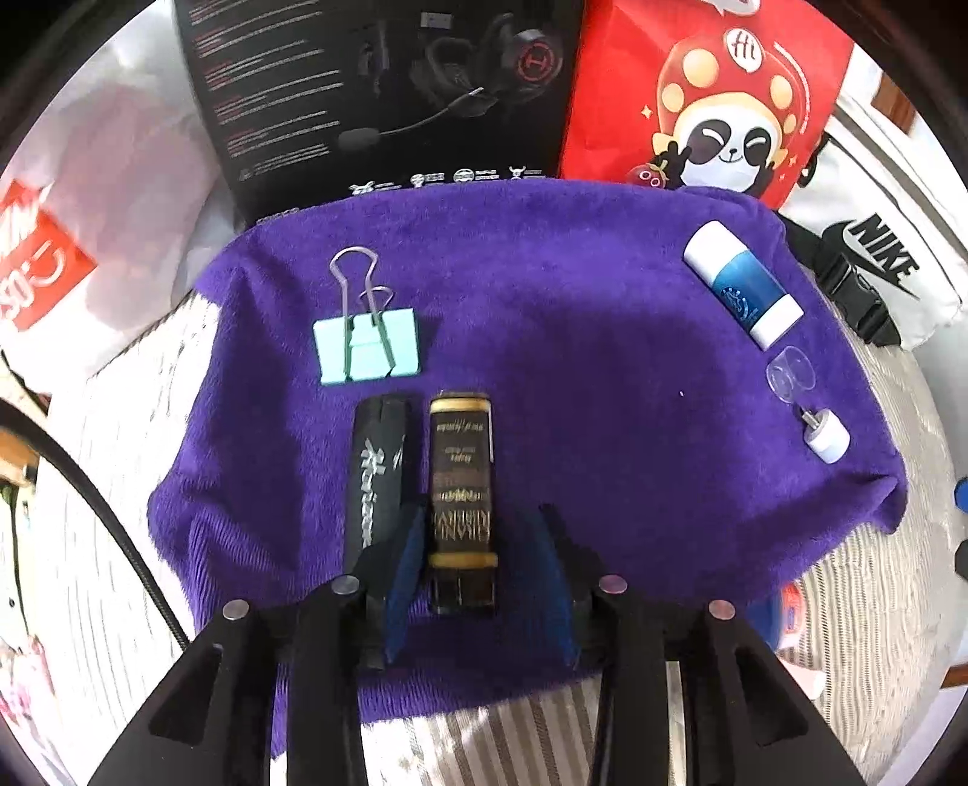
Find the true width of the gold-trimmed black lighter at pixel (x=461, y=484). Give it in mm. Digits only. 21
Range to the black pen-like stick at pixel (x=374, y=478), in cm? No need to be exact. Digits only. 12
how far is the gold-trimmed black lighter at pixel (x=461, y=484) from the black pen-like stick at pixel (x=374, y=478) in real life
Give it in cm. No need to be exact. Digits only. 3
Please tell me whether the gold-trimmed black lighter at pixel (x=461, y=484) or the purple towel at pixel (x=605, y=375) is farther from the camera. purple towel
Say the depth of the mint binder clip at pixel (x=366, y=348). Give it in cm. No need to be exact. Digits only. 14
